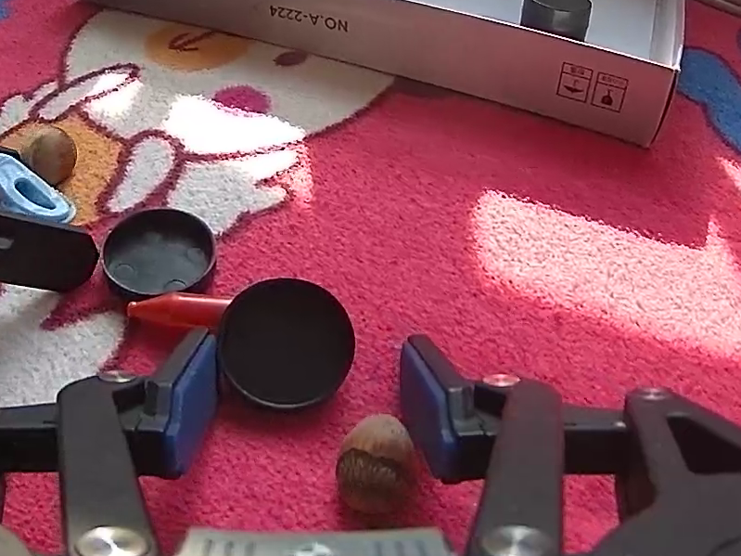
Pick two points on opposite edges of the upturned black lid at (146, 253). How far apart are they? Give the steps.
True size ≈ 3.4 cm
Opposite edges: (101, 260), (215, 245)
Size in the image = √((215 − 101)² + (260 − 245)²) = 115 px
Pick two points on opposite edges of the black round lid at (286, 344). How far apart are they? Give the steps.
True size ≈ 3.0 cm
Opposite edges: (286, 278), (286, 412)
Size in the image = 412 − 278 = 134 px
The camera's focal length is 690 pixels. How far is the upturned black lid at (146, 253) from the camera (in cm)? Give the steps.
Distance from the camera = focal length × true size ÷ size in the image = 690 × 3.4 ÷ 115 = 20.4 cm
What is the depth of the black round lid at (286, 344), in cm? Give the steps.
Distance from the camera = focal length × true size ÷ size in the image = 690 × 3.0 ÷ 134 = 15.4 cm
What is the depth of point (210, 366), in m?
0.124
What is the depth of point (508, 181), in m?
0.230
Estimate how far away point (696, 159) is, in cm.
24.2
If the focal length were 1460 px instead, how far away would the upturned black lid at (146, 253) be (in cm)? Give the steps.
Distance from the camera = focal length × true size ÷ size in the image = 1460 × 3.4 ÷ 115 = 43.2 cm
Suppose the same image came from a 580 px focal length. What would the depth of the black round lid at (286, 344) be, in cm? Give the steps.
Distance from the camera = focal length × true size ÷ size in the image = 580 × 3.0 ÷ 134 = 13.0 cm
